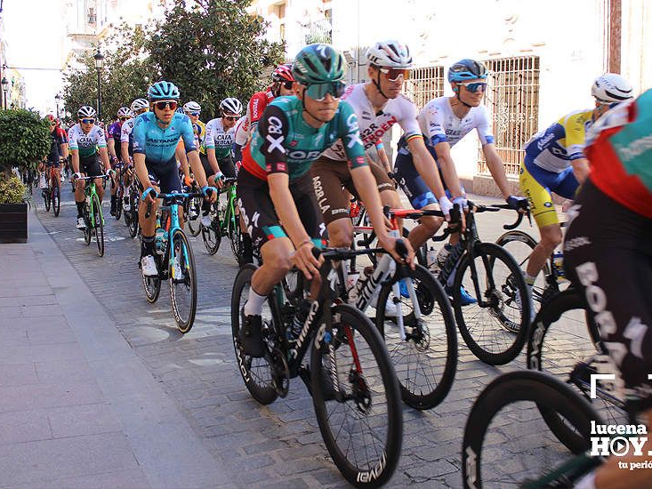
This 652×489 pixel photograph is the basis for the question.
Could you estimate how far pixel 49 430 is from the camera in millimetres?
4116

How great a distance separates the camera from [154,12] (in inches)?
2531

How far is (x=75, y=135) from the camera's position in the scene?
13.4 m

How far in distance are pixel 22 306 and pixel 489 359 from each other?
449cm

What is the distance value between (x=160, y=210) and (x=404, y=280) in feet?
11.3

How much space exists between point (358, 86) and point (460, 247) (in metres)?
1.41

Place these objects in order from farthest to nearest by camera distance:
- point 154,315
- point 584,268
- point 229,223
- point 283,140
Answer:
1. point 229,223
2. point 154,315
3. point 283,140
4. point 584,268

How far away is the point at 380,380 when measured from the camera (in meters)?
3.28

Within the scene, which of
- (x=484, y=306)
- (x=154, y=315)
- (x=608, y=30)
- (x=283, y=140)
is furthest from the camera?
(x=608, y=30)

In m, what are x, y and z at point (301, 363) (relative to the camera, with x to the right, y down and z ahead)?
(-0.13, 0.62, 4.03)

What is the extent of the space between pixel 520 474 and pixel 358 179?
1.89 m

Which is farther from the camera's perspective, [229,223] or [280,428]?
[229,223]

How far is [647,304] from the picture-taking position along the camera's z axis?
216 centimetres

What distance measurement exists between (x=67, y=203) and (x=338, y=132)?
1685 centimetres

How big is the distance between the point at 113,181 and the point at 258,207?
11.1 metres

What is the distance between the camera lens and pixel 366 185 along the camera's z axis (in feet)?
13.3

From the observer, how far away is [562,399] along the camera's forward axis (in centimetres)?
239

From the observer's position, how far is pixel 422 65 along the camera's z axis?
2195 cm

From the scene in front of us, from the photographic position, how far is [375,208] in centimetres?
400

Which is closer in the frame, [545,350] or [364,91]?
[545,350]

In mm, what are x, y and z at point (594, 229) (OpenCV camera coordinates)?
(794, -43, 2314)

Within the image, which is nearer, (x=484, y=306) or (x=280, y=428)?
(x=280, y=428)

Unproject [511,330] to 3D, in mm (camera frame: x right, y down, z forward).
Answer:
(1242, 577, 5233)
